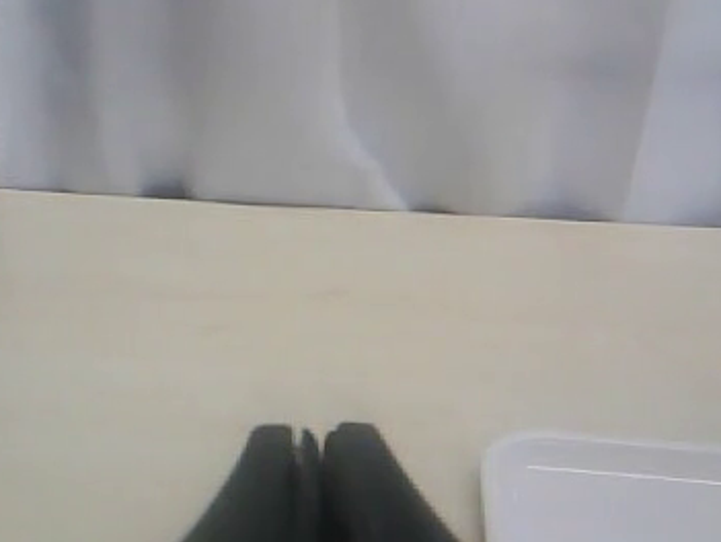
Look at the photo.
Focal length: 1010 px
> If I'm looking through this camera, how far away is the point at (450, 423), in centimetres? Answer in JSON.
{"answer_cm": 48.4}
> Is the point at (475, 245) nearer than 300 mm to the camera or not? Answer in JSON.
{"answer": false}
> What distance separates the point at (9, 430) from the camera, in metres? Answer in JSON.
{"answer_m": 0.465}
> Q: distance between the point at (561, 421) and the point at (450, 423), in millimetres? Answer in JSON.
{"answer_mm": 54}
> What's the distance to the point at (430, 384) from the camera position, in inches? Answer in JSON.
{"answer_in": 20.2}
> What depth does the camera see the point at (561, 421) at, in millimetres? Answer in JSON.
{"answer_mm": 491}
